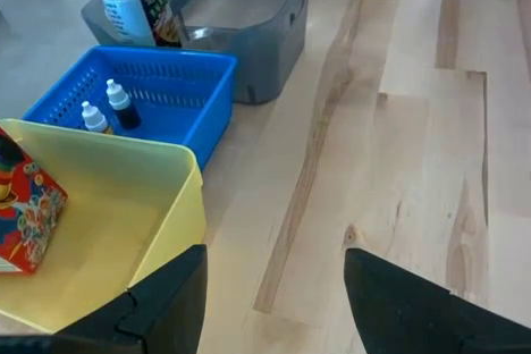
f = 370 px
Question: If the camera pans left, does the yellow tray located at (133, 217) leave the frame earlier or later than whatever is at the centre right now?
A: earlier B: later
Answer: B

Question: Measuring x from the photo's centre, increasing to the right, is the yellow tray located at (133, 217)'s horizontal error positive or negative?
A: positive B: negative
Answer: B

